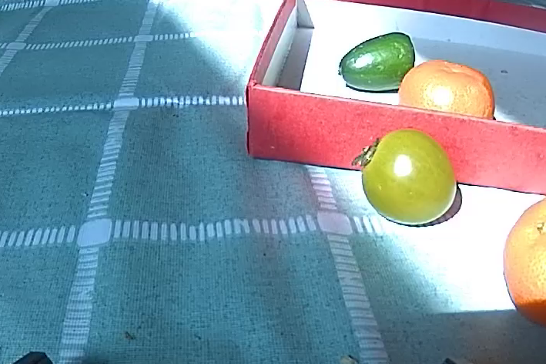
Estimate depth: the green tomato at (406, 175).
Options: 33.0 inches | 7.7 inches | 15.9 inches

7.7 inches

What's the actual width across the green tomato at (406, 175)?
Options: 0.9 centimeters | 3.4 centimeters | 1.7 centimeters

3.4 centimeters

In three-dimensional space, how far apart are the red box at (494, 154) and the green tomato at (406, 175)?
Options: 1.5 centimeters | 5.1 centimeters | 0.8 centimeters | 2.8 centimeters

5.1 centimeters

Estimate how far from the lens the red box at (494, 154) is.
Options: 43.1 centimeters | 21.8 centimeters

21.8 centimeters

